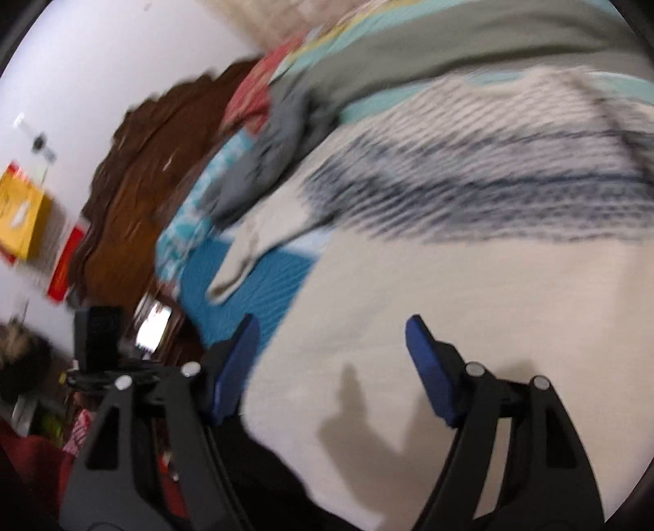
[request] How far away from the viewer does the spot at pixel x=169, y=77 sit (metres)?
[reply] 0.838 m
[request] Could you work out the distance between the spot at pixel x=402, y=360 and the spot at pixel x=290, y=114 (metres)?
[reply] 0.513 m
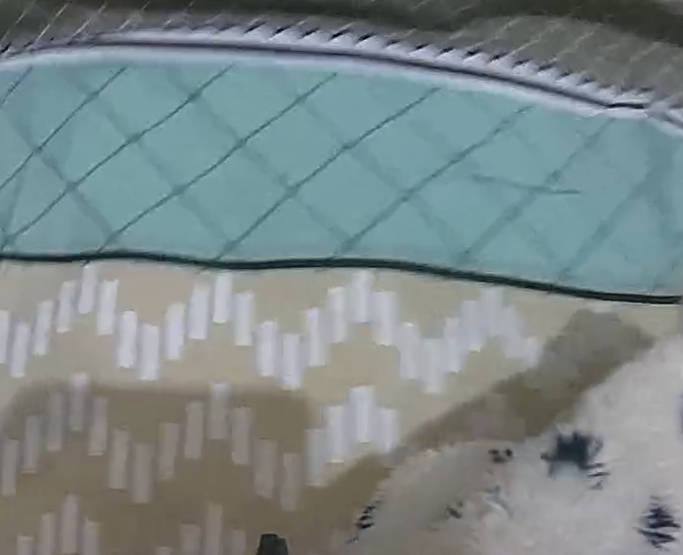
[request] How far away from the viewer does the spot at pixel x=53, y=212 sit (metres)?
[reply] 0.199 m
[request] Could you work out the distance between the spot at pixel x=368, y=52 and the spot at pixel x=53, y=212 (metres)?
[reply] 0.132 m
